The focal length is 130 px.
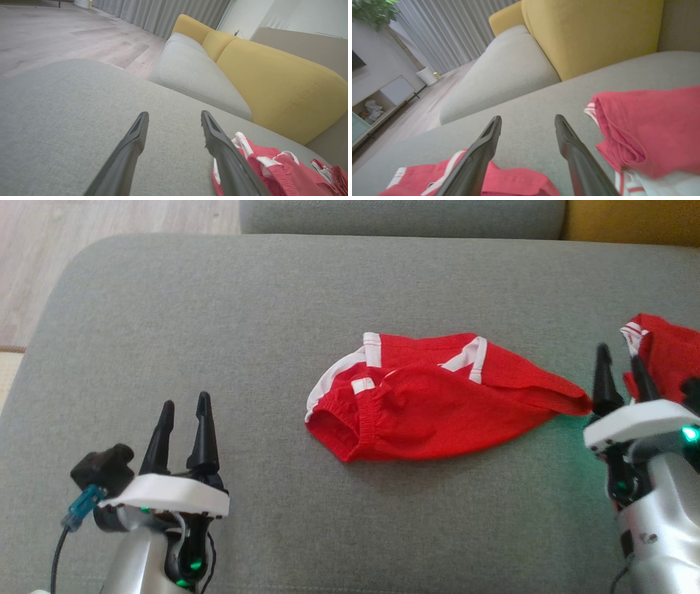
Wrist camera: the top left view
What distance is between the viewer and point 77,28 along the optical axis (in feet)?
4.95

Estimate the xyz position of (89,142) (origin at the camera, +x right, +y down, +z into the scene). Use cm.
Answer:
(-11.5, 5.4, 18.0)

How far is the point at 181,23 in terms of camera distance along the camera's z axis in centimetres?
251.8

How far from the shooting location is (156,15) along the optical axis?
10.343 ft

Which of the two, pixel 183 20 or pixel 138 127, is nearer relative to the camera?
pixel 138 127

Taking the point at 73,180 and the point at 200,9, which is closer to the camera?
the point at 73,180

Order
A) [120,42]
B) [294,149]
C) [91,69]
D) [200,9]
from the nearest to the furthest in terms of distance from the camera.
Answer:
1. [91,69]
2. [294,149]
3. [120,42]
4. [200,9]

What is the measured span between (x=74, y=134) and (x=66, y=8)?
2.85 meters

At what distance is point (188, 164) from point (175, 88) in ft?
1.31

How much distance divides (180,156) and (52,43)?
1.43 m

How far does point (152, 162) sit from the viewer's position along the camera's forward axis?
0.629ft

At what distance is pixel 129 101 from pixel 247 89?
0.81 meters

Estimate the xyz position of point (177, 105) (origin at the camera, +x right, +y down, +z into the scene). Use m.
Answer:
(0.010, 0.004, 0.349)

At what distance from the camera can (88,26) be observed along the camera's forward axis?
174.1 cm

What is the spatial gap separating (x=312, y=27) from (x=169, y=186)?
1847mm

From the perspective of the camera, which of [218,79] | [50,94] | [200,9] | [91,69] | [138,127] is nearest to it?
[138,127]

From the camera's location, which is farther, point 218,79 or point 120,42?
point 120,42

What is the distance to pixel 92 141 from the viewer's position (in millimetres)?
182

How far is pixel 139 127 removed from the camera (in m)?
0.09

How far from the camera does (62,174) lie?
0.465 ft

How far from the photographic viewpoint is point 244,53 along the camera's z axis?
3.474 ft

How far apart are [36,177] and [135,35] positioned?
264.2 centimetres

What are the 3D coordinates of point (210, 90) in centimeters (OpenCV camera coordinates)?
(17.6, -6.3, 63.5)
